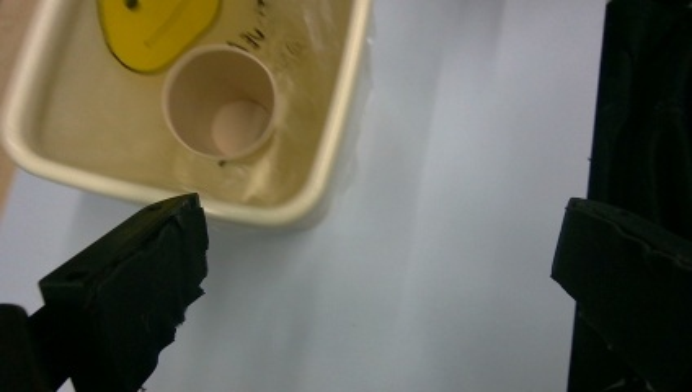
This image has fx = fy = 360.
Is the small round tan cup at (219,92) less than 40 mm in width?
No.

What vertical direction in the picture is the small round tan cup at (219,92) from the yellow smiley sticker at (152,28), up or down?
Down.

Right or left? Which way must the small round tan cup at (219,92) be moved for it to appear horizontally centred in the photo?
Right.

